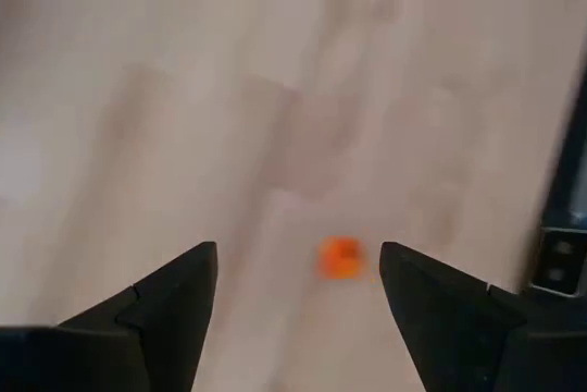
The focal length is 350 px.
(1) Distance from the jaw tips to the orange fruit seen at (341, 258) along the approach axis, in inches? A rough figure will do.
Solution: 6 in.
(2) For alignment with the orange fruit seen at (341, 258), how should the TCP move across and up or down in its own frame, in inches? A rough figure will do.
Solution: 2 in to the right; 3 in down.
